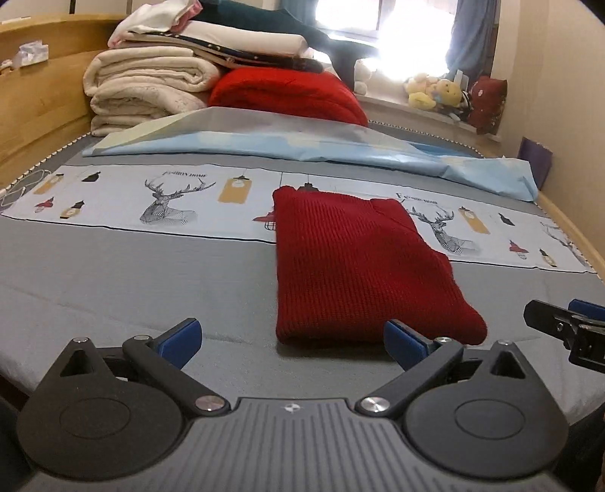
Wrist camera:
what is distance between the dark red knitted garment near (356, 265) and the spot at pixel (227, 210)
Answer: Approximately 0.314 m.
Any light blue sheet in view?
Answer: Yes.
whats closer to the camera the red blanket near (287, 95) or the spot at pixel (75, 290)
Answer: The spot at pixel (75, 290).
